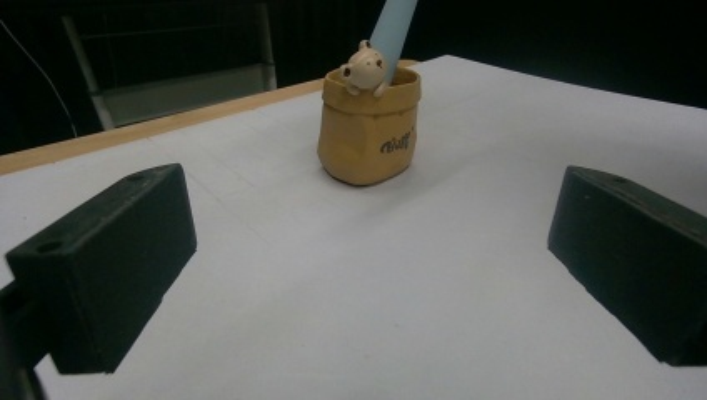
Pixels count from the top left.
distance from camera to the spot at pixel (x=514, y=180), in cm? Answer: Approximately 30.5cm
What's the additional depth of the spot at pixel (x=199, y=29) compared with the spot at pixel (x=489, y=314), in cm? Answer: Approximately 141.4cm
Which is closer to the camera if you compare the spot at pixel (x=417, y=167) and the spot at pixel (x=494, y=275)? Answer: The spot at pixel (x=494, y=275)
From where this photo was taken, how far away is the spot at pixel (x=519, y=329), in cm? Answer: Approximately 18.4cm
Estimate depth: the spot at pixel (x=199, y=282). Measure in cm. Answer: Approximately 20.7cm
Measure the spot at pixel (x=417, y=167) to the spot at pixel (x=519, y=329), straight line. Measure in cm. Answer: Approximately 17.0cm
